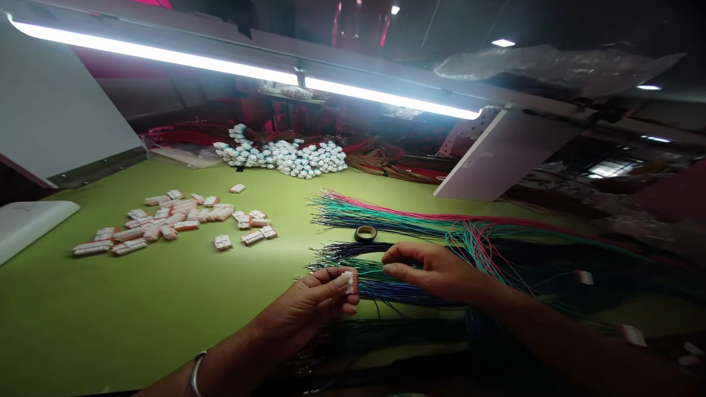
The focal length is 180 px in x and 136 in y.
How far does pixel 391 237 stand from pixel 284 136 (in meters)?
0.554

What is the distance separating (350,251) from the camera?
339 mm

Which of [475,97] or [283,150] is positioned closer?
[475,97]

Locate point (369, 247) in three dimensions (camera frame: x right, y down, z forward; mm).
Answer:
(34, 133, 354)

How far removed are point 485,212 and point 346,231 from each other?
505 mm

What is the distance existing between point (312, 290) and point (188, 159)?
0.599 metres

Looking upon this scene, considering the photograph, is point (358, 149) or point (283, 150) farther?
point (358, 149)

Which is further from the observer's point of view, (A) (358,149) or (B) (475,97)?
(A) (358,149)

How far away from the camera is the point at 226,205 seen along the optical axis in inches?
15.03

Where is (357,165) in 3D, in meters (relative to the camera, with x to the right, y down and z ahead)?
(0.018, -0.165, 0.665)

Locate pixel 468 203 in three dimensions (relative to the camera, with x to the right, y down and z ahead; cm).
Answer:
(41.0, 2.3, 60.1)

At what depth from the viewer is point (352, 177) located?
0.603 metres

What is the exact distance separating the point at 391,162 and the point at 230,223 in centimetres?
59.3

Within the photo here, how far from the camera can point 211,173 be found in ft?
1.659

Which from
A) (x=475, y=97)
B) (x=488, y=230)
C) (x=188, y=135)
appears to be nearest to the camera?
(x=475, y=97)

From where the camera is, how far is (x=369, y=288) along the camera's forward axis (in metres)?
0.281

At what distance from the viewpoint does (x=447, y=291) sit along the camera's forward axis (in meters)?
0.175

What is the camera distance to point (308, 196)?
1.508ft

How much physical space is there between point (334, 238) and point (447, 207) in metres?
0.409

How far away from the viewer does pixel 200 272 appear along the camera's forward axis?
0.267 metres

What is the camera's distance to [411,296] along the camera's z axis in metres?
0.278

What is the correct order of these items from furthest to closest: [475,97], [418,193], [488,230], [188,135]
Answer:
1. [188,135]
2. [418,193]
3. [488,230]
4. [475,97]

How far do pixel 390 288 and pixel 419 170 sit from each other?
0.617 meters
